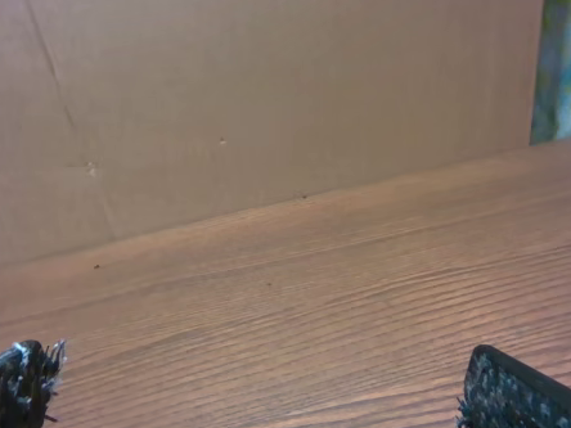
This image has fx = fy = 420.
> Camera-to-point at [450, 178] range? Roughly is fine.
62 cm
> Please estimate how far the point at [341, 153] lies from the point at [1, 267]. Roughly is fine.
54 cm
> Estimate the distance from the camera to the point at [341, 153]. Roughly is fine.
64 cm
> depth from camera for the point at [162, 57]
Roughly is fine.
55 cm
> I need to know: is the point at [157, 211] over 30 cm from the camera?
yep
> How far into the scene is the point at [515, 292], counting from the camera? Roughly is fine.
38 cm
> Could you estimate how far the point at [10, 243] is from the camera? Roughly is fine.
61 cm
